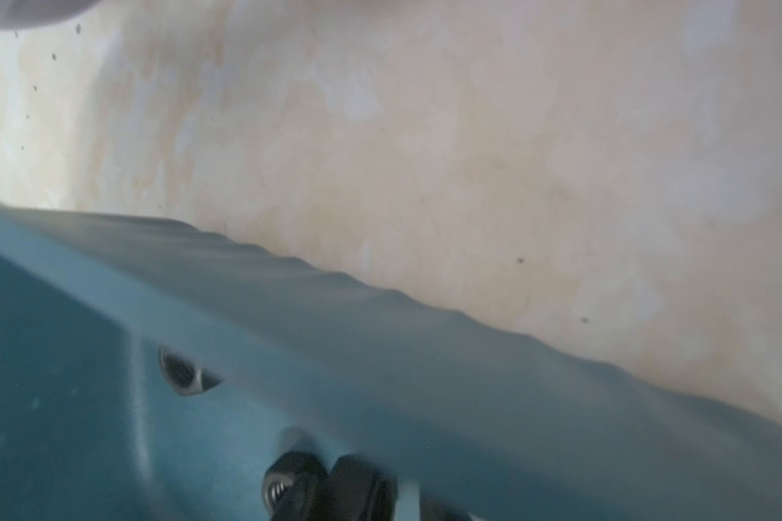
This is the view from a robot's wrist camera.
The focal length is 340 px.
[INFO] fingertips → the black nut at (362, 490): 5 millimeters
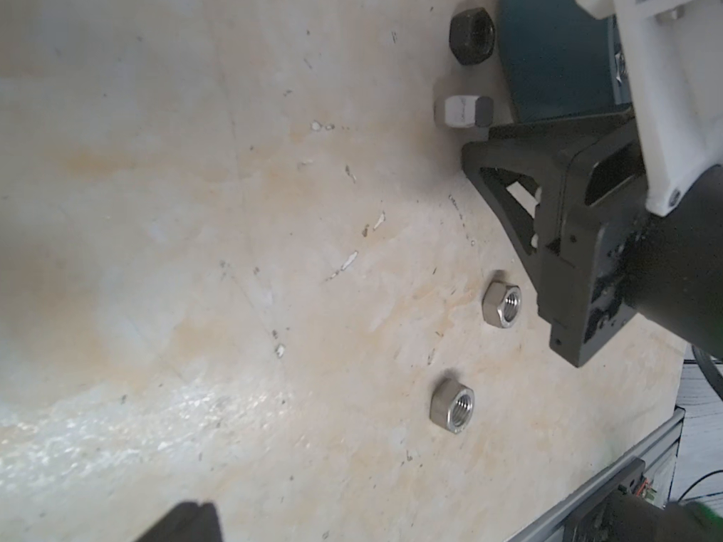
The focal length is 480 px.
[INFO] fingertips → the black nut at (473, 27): 189 millimeters
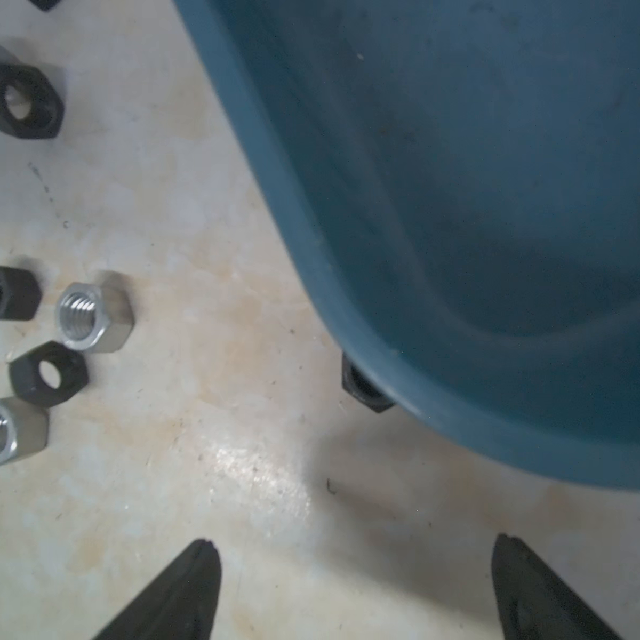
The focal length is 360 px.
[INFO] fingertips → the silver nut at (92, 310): 125 millimeters
